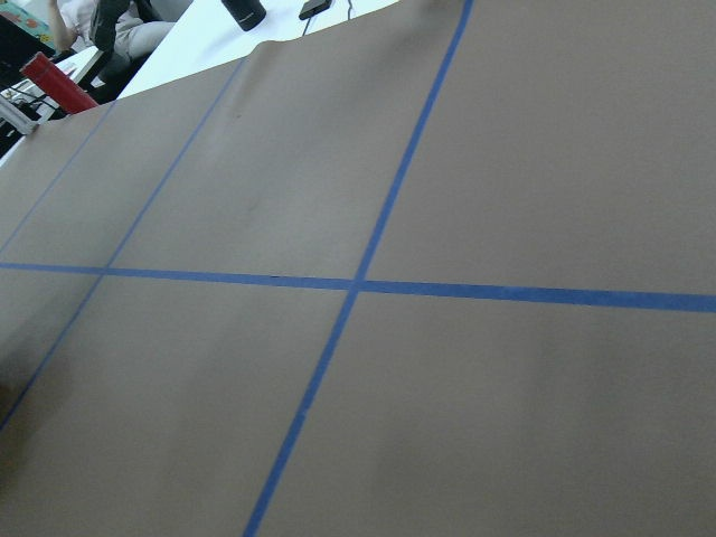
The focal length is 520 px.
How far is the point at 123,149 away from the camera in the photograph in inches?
33.96

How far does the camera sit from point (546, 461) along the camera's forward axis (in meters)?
0.264

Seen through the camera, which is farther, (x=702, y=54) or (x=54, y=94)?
(x=54, y=94)

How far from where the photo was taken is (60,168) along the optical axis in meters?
0.987

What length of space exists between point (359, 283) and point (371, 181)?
11.1 cm

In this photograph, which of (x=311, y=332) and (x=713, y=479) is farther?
(x=311, y=332)

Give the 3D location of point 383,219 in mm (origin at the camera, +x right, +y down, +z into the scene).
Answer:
(21, -39, 430)

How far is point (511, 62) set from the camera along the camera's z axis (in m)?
0.457

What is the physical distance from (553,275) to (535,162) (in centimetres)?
10.1

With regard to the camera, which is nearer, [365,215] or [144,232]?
[365,215]

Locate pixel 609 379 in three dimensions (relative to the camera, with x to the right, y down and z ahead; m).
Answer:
(0.131, 0.059, 0.270)

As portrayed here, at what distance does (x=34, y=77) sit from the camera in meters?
1.167

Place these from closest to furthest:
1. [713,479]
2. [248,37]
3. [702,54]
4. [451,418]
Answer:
[713,479], [451,418], [702,54], [248,37]

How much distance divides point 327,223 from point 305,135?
0.153 metres

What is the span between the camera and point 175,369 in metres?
0.464

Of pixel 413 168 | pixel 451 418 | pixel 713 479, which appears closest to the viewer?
pixel 713 479

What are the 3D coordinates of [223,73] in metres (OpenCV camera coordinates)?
(-0.214, -0.307, 0.818)

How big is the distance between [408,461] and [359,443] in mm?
37

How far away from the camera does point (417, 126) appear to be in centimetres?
47.7

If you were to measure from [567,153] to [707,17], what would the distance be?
143mm

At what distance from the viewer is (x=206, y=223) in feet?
1.903

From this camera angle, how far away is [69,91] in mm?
1207

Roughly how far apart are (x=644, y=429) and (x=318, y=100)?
19.12 inches
